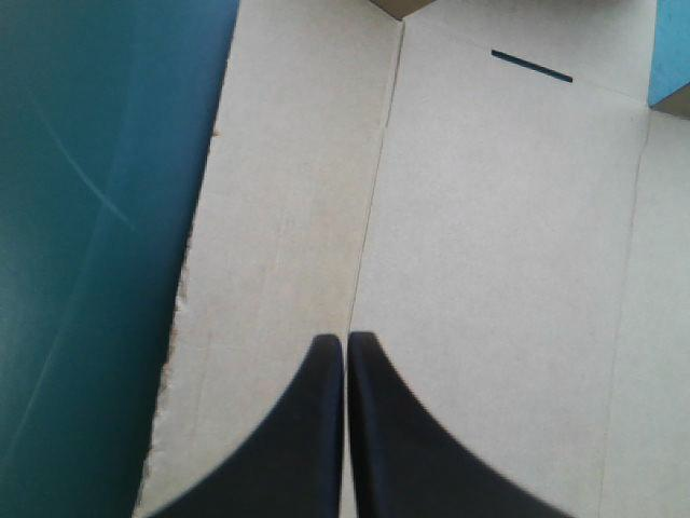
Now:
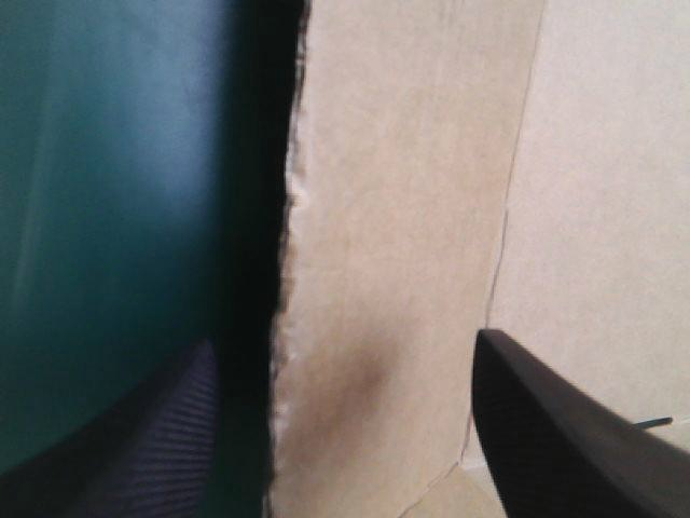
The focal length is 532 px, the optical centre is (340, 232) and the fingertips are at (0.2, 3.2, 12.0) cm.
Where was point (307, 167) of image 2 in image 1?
[187, 293]
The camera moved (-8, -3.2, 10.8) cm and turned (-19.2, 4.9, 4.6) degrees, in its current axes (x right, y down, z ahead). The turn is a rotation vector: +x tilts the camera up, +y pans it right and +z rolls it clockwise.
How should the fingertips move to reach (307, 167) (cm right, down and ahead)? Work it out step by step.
Match in image 1: (187, 293)
Lens distortion: small
Without the rotation = (187, 293) rotated by (19.2, -4.9, -4.6) degrees = (132, 126)
Disparity in x = 132 − 307 = -175 px
Pixels from centre = 132 − 340 = -208 px
Depth = (focal length × move right − pixels from centre × move ahead) ÷ disparity = (532 × (-8) − (-208) × 10.8) ÷ (-175) = (-4256 − (-2246.4)) ÷ (-175) = -2009.6 ÷ (-175) = 11.5 cm
Right of the camera = (x − centre x) × depth ÷ focal length = (307 − 340) × 11.5 ÷ 532 = -0.7 cm
Down from the camera = (y − centre y) × depth ÷ focal length = (167 − 232) × 11.5 ÷ 532 = -1.4 cm
Offset = (right, down, depth) − fingertips = (-0.7, -1.4, 11.5) − (0.2, 3.2, 12.0) = (-0.9, -4.6, -0.5) cm
Would closing now pinch that exact spot? no
